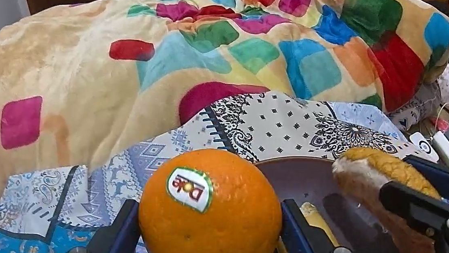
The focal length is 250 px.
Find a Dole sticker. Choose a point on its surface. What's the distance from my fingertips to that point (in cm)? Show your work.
Where the fingertips would meet: at (210, 204), depth ≈ 13.1 cm
Dole sticker: at (188, 186), depth ≈ 9.1 cm
Forward = object depth - fingertip depth = 9.1 - 13.1 = -4.0 cm
Right of the fingertips ≈ -0.8 cm
Down from the fingertips ≈ -1.7 cm
Total distance = sqrt(forward^2 + right^2 + down^2) = sqrt((-4.0)^2 + (-0.8)^2 + (-1.7)^2) = 4.4 cm
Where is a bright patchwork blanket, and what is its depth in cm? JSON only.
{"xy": [69, 85], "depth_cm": 33.8}
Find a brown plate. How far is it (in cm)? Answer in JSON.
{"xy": [303, 179], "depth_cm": 18.3}
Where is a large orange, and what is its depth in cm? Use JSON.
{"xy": [209, 214], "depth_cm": 8.7}
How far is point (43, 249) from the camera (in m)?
0.19
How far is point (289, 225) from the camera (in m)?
0.10
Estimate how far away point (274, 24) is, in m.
0.49
